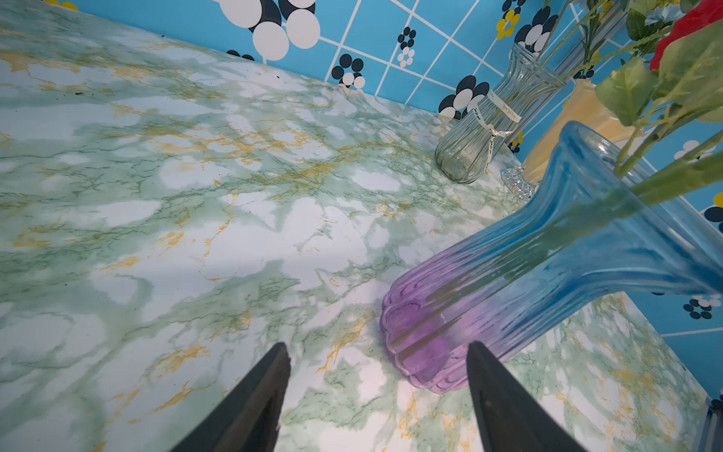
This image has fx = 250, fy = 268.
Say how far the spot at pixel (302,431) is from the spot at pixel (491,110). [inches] 18.2 inches.
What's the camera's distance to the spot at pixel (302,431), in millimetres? 185 millimetres.
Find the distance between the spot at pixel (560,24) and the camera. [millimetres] 603 millimetres.
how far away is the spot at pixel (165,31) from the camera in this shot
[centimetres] 36.3 centimetres.
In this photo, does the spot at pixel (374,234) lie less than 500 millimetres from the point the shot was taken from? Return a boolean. True
